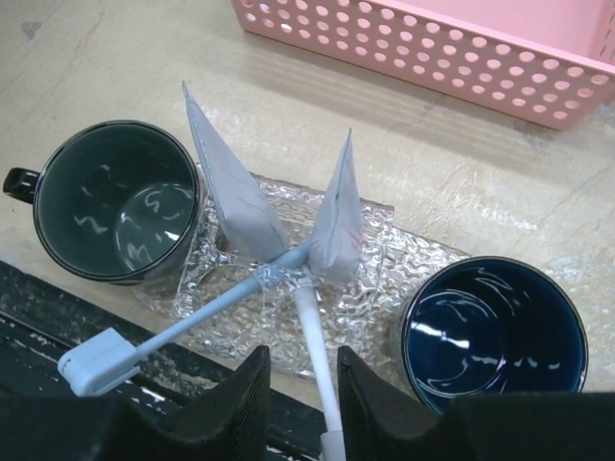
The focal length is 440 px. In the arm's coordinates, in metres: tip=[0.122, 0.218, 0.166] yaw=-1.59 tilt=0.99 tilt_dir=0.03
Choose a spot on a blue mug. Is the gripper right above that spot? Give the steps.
Blue mug: at (490, 331)
Spot straight below the gripper: (323, 357)
Error right in the picture ≈ 0.111 m
Error up in the picture ≈ 0.015 m
Picture right, in the arm's axes = (cos(yaw), sin(yaw)) = (cos(-1.59), sin(-1.59)) = (-0.019, -1.000)
Picture up, in the arm's axes = (-sin(yaw), cos(yaw)) = (1.000, -0.019)
Move = error right × picture right + error up × picture up = 0.111 × (-0.019, -1.000) + 0.015 × (1.000, -0.019) = (0.013, -0.111) m
Goal = tip + move = (0.122, 0.218) + (0.013, -0.111) = (0.135, 0.107) m
Length of the move = √(0.013² + (-0.111)²) = 0.112 m
Lined up (within 0.02 m)? 0.112 ≥ 0.02, so no
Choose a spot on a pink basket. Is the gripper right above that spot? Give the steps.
Pink basket: at (539, 59)
Spot straight below the gripper: (323, 357)
Error right in the picture ≈ 0.136 m
Error up in the picture ≈ 0.171 m
Picture right, in the arm's axes = (cos(yaw), sin(yaw)) = (cos(-1.59), sin(-1.59)) = (-0.019, -1.000)
Picture up, in the arm's axes = (-sin(yaw), cos(yaw)) = (1.000, -0.019)
Move = error right × picture right + error up × picture up = 0.136 × (-0.019, -1.000) + 0.171 × (1.000, -0.019) = (0.168, -0.139) m
Goal = tip + move = (0.122, 0.218) + (0.168, -0.139) = (0.290, 0.079) m
Length of the move = √(0.168² + (-0.139)²) = 0.218 m
Lined up (within 0.02 m)? 0.218 ≥ 0.02, so no
